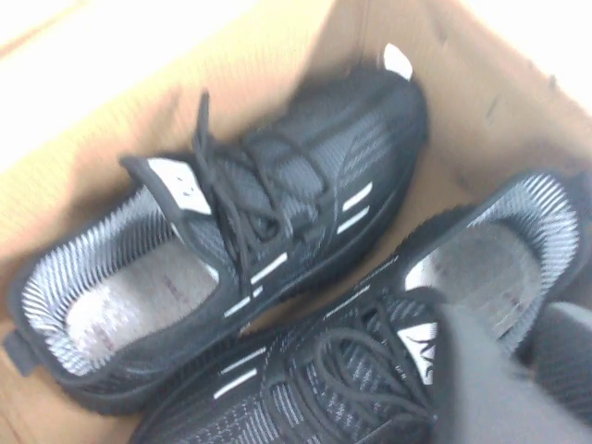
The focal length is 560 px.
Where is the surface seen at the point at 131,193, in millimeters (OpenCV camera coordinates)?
(-87, -22, 306)

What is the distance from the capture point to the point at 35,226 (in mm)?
303

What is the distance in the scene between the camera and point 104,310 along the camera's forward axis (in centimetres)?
34.1

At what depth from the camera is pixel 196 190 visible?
0.908ft

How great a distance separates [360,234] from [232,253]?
0.09m

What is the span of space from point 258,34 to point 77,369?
19.9cm

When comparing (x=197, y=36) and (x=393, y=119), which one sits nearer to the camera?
(x=197, y=36)

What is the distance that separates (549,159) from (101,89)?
23.4 centimetres

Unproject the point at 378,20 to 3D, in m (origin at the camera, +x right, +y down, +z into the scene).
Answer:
(0.054, -0.135, 0.356)

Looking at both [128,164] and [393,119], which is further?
[393,119]

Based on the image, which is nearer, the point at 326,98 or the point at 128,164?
the point at 128,164

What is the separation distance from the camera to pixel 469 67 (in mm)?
315

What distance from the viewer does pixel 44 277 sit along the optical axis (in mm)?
293

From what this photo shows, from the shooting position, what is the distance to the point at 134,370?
0.28 meters

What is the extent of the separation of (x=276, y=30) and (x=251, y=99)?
47 mm

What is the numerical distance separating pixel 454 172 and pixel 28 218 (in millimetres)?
261

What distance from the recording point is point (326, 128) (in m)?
0.33

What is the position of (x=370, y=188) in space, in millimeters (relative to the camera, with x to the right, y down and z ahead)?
(47, -28, 338)

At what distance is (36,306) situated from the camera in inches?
10.98

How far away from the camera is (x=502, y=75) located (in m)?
0.30
